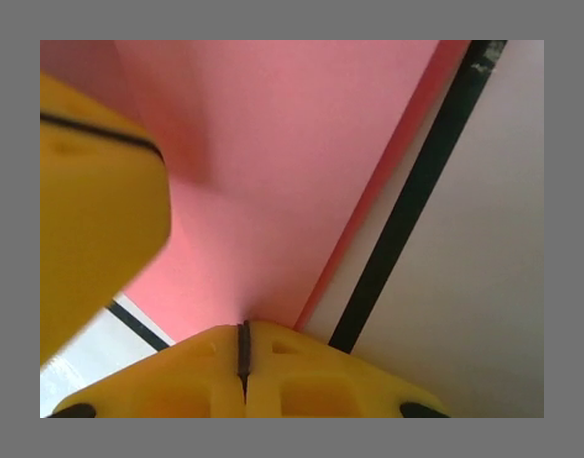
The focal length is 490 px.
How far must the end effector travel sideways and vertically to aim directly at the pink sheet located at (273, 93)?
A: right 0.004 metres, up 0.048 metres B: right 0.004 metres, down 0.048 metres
A

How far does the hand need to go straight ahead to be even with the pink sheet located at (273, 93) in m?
0.010 metres

